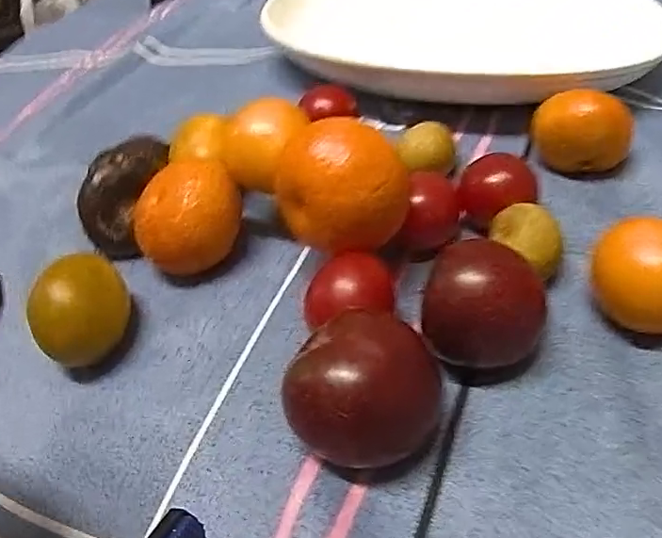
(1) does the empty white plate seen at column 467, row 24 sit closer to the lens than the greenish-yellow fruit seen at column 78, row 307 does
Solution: No
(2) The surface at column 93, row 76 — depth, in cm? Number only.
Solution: 39.8
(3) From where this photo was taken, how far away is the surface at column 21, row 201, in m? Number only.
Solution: 0.288
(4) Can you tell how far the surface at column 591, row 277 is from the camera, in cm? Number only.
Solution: 17.2
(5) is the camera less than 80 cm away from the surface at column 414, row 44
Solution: Yes
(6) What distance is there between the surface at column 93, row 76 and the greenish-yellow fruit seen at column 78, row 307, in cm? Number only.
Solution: 28.8
